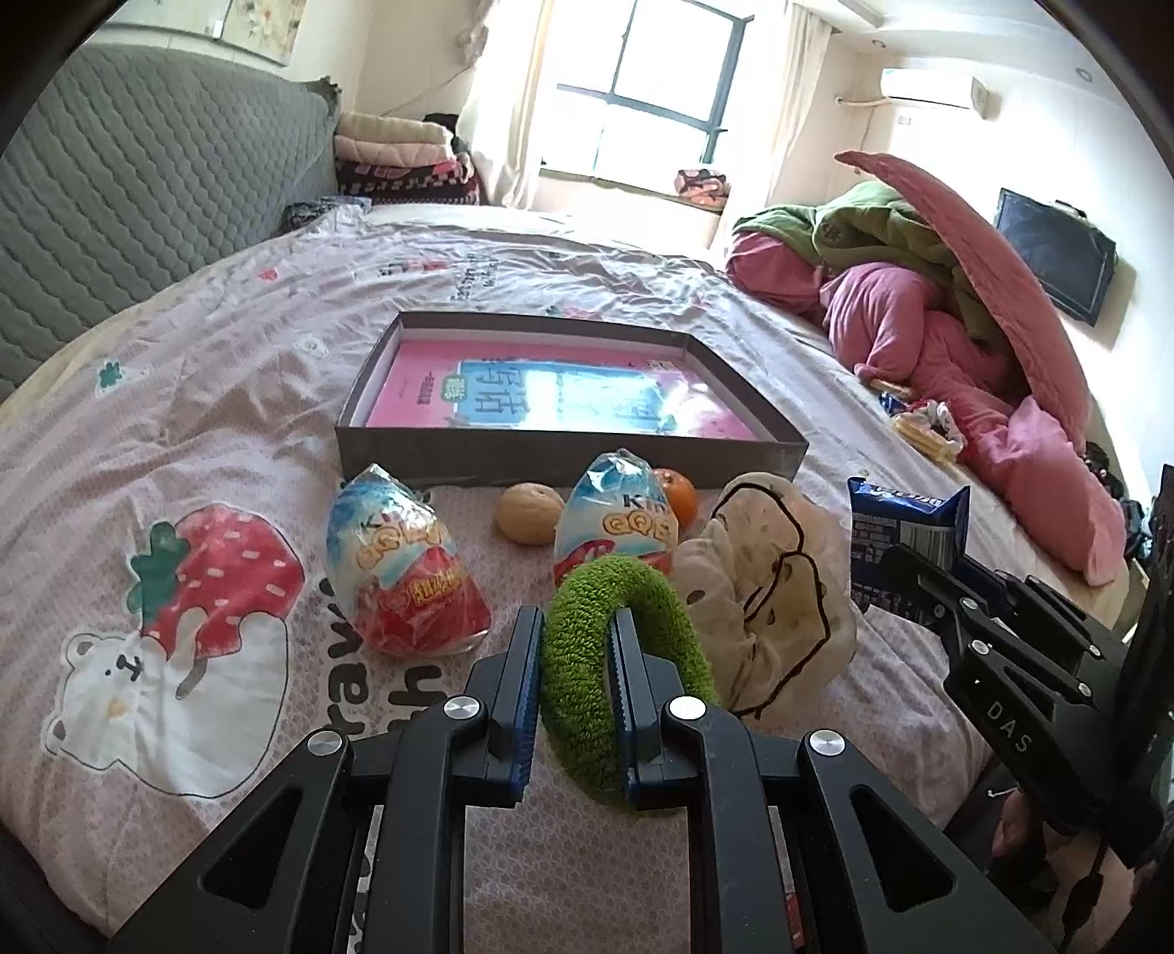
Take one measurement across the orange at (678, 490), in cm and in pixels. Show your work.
Real size ≈ 3.0 cm
Opposite edges: (668, 469), (693, 520)
Size in pixels = √((693 − 668)² + (520 − 469)²) = 57 px
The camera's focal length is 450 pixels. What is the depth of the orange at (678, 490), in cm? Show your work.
Depth = focal length × real size / size in pixels = 450 × 3.0 / 57 = 23.7 cm
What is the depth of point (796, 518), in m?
0.19
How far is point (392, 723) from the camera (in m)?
0.14
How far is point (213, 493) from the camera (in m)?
0.19
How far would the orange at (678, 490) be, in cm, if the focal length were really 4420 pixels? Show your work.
Depth = focal length × real size / size in pixels = 4420 × 3.0 / 57 = 232.6 cm
